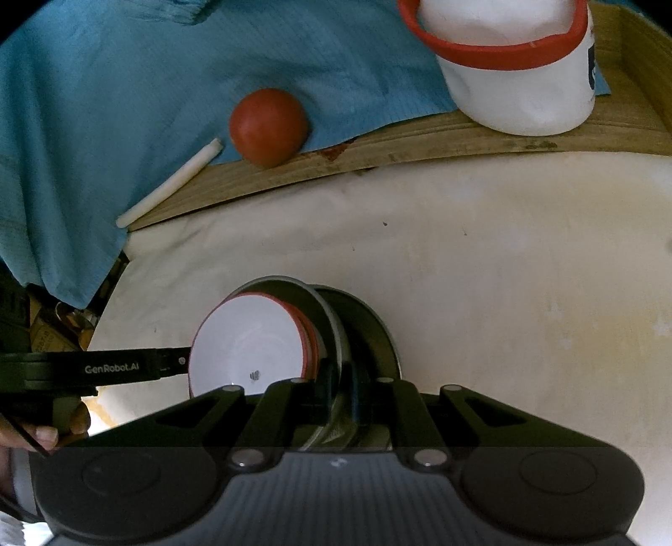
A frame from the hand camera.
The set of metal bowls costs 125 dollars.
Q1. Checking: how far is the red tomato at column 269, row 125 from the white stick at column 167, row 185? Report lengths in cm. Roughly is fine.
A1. 20

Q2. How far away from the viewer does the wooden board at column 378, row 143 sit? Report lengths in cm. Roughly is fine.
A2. 22

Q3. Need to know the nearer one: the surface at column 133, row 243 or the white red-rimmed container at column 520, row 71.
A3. white red-rimmed container at column 520, row 71

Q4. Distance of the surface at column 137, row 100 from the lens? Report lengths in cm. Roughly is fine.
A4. 25

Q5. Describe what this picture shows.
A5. A gripper is over metal bowls and a white, red-rimmed dish on a pale surface, with a round red object, a white stick and a white container with a red rim near a blue cloth.

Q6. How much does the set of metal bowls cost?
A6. The set of metal bowls costs 125 dollars.

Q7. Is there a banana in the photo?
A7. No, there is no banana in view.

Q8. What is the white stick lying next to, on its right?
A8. The round red tomato-like object

